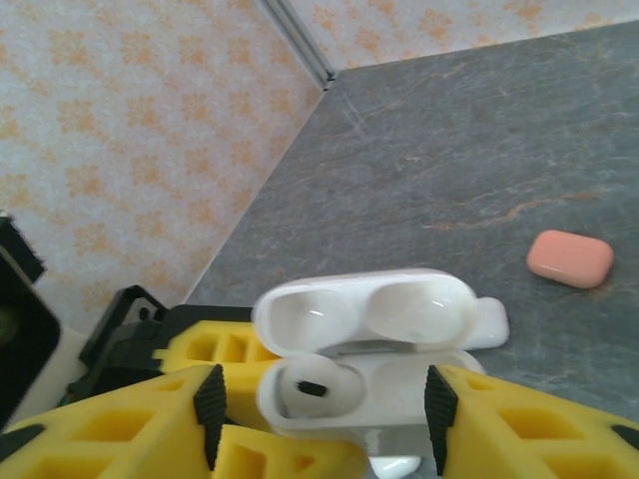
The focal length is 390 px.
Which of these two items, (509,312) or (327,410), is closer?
(327,410)

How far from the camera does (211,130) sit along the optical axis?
726 mm

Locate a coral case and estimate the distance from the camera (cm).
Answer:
(569,257), 32.7 cm

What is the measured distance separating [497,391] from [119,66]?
704 mm

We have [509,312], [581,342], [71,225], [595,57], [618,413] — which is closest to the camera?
[618,413]

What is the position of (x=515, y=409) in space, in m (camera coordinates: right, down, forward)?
(0.034, 0.031, 0.069)

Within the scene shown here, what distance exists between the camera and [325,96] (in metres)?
0.775

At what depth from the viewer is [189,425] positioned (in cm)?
7.5

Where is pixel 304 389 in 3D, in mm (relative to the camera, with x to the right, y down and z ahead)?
(-5, 39, 99)

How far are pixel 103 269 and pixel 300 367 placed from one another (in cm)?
65.1

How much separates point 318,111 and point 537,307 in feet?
1.826

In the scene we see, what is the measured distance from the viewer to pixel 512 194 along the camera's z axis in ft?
1.356

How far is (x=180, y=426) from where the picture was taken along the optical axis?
0.231 ft

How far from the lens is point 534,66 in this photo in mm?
497

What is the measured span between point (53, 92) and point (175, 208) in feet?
0.813

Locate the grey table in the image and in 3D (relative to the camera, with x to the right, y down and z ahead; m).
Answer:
(479, 150), at (0.190, -0.105, 0.473)

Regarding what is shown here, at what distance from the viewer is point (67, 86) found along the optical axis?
0.566 m

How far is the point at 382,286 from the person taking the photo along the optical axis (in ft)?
0.337
